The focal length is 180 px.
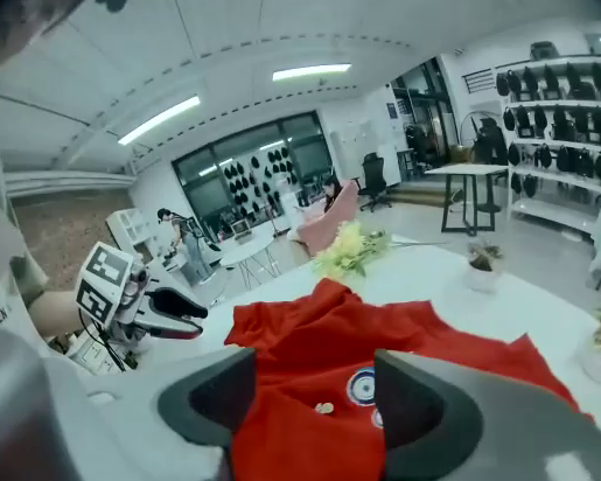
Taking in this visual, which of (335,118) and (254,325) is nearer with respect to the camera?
(254,325)

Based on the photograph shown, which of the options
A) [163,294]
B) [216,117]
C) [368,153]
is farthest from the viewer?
[368,153]

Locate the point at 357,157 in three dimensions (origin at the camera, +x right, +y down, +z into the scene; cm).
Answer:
(125.3, -189.7, 372.1)

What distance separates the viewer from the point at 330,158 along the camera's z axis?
13.998 feet

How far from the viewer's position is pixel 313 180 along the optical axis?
431.9 centimetres

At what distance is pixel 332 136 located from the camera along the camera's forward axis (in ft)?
12.428

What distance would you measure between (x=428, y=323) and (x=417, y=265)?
172 millimetres

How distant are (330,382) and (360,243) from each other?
29.0 cm

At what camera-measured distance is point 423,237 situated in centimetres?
190.8

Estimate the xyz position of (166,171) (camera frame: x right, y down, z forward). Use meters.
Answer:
(-2.926, -1.589, 3.312)

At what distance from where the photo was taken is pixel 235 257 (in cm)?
137.9

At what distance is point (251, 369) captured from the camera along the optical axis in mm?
79

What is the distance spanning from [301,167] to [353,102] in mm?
2126

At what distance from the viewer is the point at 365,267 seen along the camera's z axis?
1.276 ft

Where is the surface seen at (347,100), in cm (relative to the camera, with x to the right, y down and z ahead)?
(108.2, -344.9, 373.0)

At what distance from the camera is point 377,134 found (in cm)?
398.7

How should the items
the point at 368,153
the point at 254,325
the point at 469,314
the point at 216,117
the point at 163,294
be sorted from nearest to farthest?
the point at 469,314
the point at 163,294
the point at 254,325
the point at 216,117
the point at 368,153

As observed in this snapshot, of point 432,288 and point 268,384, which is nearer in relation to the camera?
point 268,384

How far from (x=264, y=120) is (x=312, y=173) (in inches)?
65.42

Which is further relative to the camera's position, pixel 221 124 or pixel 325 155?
pixel 325 155

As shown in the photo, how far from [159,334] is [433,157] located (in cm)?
697.1

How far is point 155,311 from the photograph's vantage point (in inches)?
7.95

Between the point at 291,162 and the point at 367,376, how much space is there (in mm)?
4463
